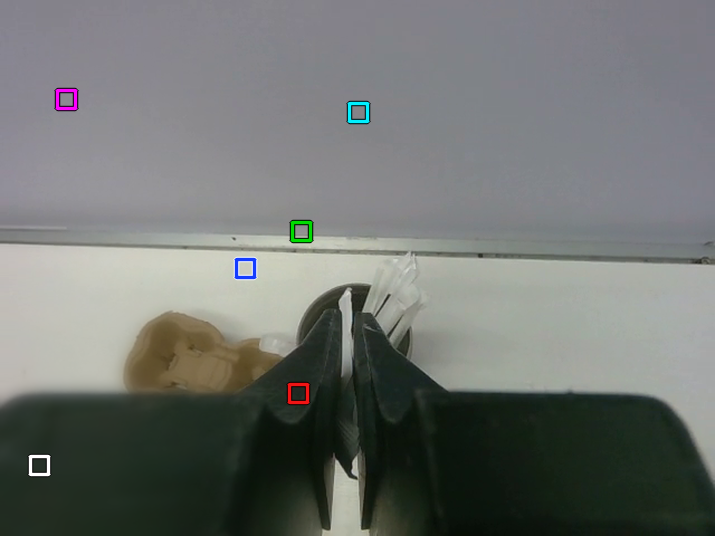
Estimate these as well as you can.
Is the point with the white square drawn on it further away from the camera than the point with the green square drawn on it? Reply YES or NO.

NO

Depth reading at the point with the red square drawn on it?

8.0cm

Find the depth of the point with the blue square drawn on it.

60.7cm

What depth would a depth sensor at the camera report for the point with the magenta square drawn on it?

43.8cm

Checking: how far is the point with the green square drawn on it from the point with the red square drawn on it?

57.1cm

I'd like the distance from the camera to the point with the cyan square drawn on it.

42.9cm

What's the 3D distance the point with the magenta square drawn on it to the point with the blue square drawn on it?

27.8cm

